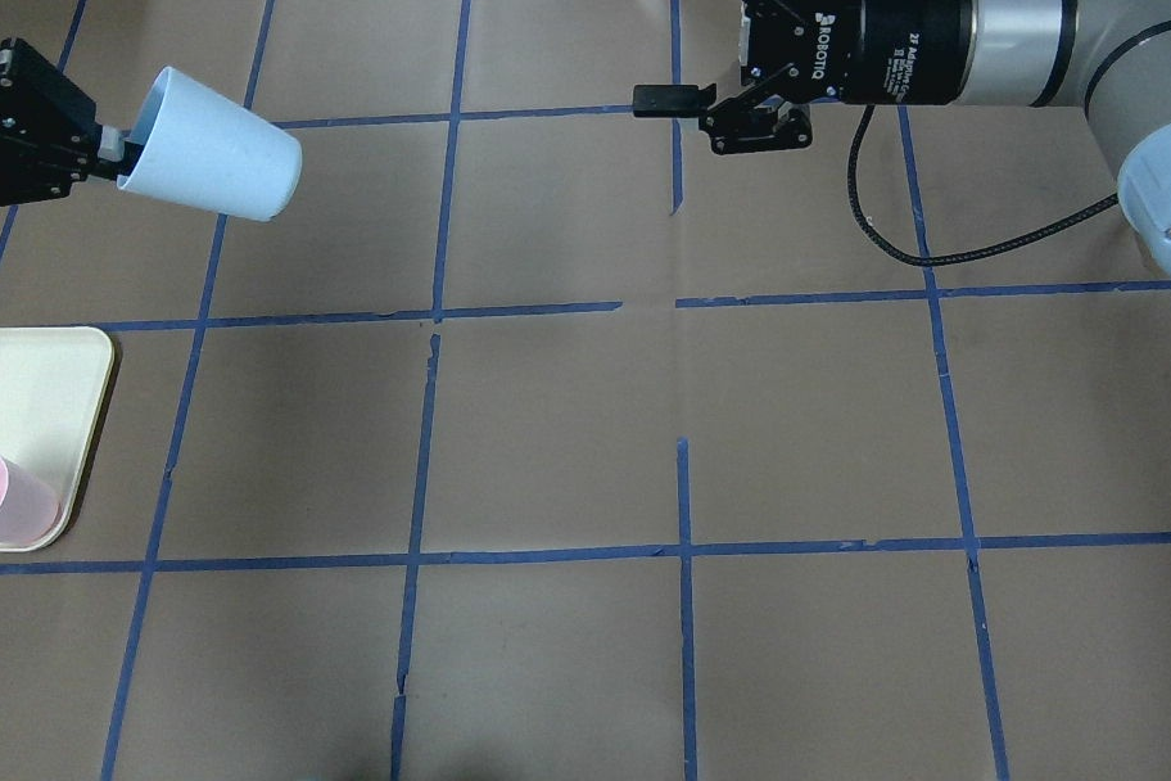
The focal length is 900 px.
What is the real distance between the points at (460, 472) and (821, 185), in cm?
46.1
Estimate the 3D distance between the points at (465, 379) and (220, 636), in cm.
30.3
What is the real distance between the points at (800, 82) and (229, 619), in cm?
66.2
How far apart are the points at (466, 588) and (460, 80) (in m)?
0.557
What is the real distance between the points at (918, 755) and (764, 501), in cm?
23.2
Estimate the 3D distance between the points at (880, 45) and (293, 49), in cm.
82.2
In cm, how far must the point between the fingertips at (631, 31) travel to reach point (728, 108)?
6.9
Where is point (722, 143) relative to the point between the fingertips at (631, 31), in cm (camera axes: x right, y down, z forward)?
5.2, 5.2, 4.3
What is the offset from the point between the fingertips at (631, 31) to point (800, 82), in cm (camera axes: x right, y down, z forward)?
9.3, 2.5, 1.0
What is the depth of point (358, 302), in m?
0.906
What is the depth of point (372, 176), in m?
0.971
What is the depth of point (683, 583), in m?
0.772
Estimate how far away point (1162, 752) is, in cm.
70.2
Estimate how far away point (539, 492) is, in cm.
81.3
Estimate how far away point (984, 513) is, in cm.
78.4
